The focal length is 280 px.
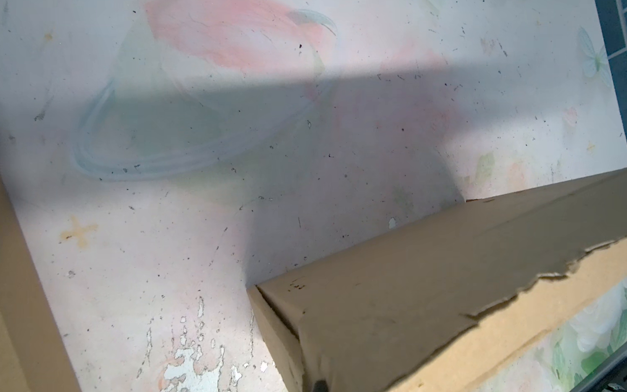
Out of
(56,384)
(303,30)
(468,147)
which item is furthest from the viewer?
(468,147)

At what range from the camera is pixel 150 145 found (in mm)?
256

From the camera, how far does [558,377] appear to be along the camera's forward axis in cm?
37.2

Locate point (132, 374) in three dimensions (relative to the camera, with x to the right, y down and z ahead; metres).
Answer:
(-0.146, 0.135, 0.221)

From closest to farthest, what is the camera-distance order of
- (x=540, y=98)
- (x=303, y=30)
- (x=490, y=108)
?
1. (x=303, y=30)
2. (x=490, y=108)
3. (x=540, y=98)

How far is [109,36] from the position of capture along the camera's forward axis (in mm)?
261

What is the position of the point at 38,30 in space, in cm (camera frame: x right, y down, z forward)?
(-21.2, -11.9, 24.7)

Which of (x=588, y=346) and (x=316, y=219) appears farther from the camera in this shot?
(x=588, y=346)

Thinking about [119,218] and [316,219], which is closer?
[119,218]

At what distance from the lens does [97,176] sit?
240 millimetres

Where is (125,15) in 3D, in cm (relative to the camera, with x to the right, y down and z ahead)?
(-15.9, -14.2, 26.9)

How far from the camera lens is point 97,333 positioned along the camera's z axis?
0.22 metres

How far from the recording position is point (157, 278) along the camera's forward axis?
0.785ft

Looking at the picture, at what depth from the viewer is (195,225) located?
256 mm

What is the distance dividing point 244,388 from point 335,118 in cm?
26.6

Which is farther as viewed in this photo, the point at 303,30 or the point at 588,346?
the point at 588,346

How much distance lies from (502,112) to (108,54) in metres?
0.47

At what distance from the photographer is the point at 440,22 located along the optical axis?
0.39 metres

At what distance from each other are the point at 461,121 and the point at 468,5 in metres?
0.16

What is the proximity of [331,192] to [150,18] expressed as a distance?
218 mm

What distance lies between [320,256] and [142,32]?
0.24m

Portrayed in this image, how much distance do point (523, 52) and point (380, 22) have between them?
255 millimetres

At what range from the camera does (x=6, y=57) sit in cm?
23.7
